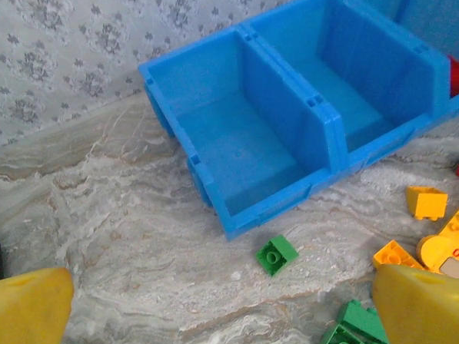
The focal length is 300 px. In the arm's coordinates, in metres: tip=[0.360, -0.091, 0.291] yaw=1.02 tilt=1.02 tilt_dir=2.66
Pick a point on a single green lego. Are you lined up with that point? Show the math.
Single green lego: pixel (276, 254)
Where the gripper would land if lowered straight down: (249, 338)
Gap right in the image ≈ 0.035 m
Gap up in the image ≈ 0.083 m
Image right, in the arm's axes = (cos(yaw), sin(yaw)) = (cos(1.02), sin(1.02)) = (0.523, 0.852)
Image up, in the arm's axes = (-sin(yaw), cos(yaw)) = (-0.852, 0.523)
Move = gap right × image right + gap up × image up = 0.035 × (0.523, 0.852) + 0.083 × (-0.852, 0.523) = (-0.052, 0.073) m
New position = tip + move = (0.360, -0.091) + (-0.052, 0.073) = (0.308, -0.018) m
Length of the move = √((-0.052)² + 0.073²) = 0.090 m
Lined up (within 0.02 m)? 0.090 ≥ 0.02, so no
